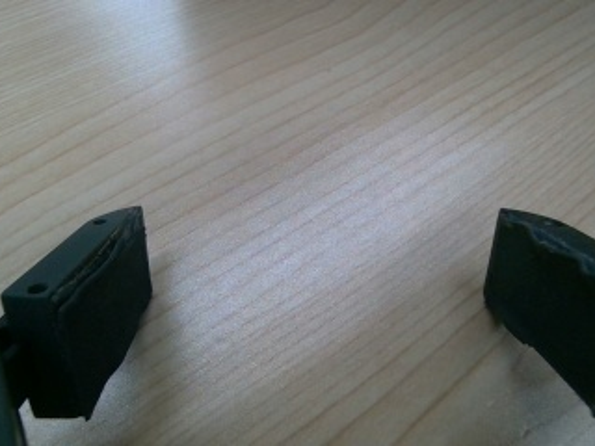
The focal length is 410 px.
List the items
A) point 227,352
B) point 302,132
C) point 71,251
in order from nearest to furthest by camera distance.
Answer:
point 71,251 → point 227,352 → point 302,132

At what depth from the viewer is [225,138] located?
0.120 meters

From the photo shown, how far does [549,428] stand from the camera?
90mm

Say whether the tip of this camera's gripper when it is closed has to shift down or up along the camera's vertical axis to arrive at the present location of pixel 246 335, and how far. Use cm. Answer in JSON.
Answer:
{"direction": "down", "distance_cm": 1.9}

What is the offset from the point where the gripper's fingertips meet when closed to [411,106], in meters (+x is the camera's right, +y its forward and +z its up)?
(0.032, 0.014, 0.044)

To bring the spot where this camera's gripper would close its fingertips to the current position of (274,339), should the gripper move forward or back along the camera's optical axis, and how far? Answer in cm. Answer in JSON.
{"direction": "back", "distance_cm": 1.8}

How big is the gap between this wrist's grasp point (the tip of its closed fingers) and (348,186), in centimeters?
2.1

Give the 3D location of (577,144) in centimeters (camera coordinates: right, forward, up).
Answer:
(8.4, 12.4, 2.4)

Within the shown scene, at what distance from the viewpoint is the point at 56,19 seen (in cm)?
14.1

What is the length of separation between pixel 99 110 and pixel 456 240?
112 millimetres

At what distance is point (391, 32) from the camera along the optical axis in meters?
0.143

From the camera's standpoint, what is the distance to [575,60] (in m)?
0.140

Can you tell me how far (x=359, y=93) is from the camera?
0.130 metres

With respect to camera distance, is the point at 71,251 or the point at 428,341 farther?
the point at 428,341

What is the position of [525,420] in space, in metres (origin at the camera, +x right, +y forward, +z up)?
(0.050, 0.090, -0.043)

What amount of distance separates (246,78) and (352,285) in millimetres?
75

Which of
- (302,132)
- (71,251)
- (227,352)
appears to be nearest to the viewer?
(71,251)

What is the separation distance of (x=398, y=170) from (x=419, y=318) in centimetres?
4.3

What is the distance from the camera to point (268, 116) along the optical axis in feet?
0.408

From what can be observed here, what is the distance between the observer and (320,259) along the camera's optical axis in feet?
0.343

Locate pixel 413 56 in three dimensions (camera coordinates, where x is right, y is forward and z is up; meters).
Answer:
(0.039, 0.138, 0.056)

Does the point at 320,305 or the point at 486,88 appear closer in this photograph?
the point at 320,305

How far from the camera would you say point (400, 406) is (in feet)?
0.296

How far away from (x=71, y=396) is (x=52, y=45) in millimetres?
125

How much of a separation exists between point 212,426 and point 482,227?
0.275 feet

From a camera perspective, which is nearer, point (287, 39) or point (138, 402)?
point (138, 402)
